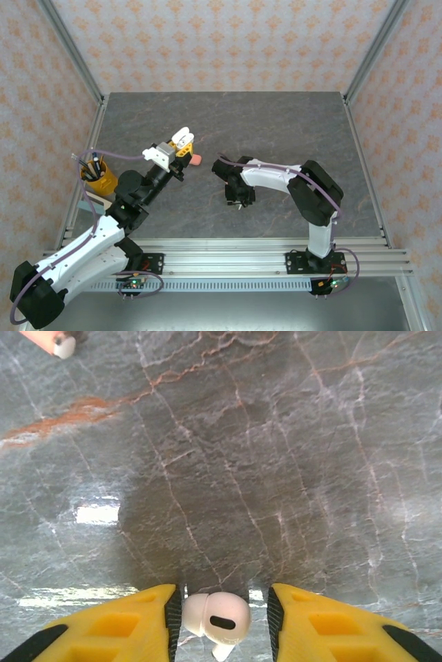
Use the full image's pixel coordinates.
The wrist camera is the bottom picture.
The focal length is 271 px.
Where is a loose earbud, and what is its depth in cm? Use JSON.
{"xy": [214, 619], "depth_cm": 8.3}
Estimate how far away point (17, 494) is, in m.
0.075
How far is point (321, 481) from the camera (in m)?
0.074
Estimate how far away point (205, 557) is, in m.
0.085
